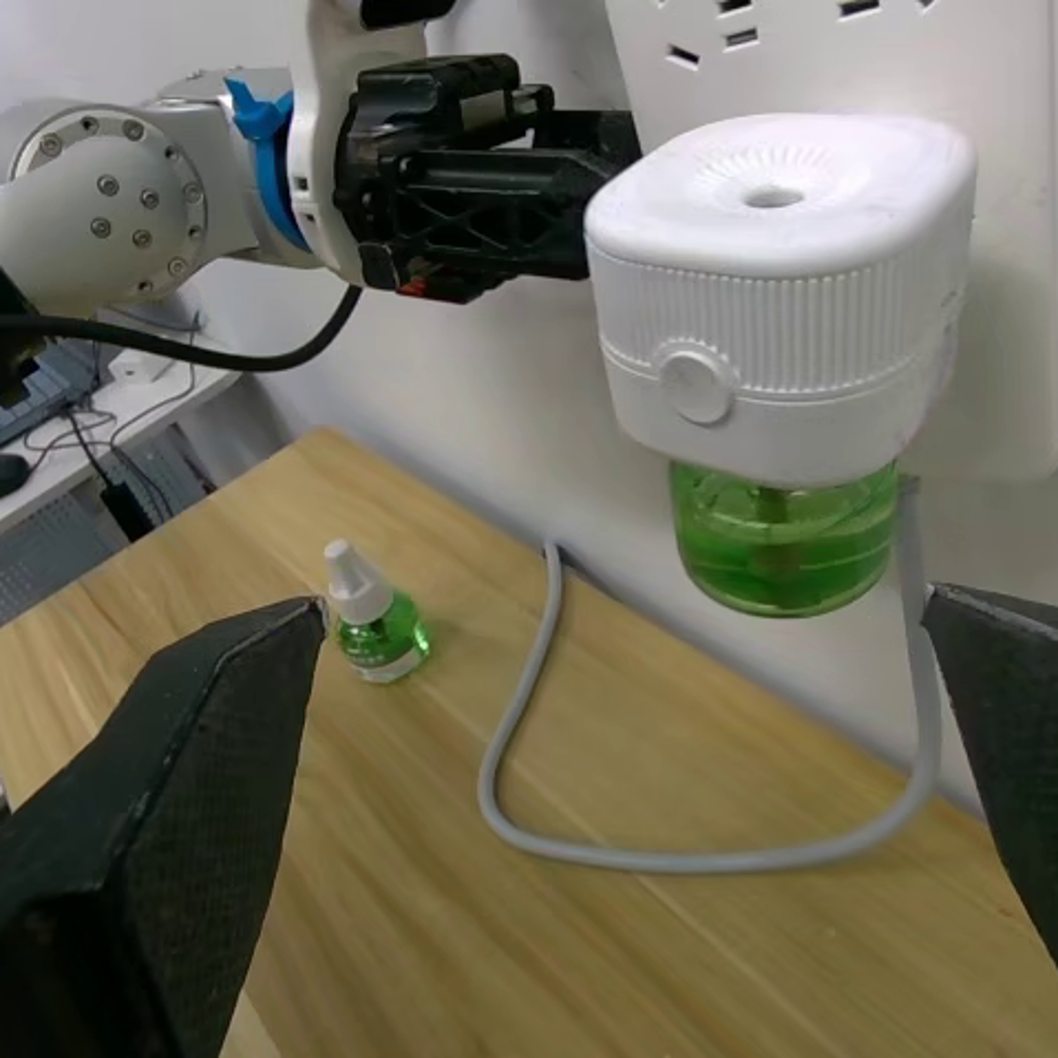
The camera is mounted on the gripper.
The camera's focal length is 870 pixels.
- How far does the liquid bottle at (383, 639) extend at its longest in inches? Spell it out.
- three inches
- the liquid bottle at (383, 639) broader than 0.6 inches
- yes
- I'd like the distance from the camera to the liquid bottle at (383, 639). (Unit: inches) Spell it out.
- seventeen inches
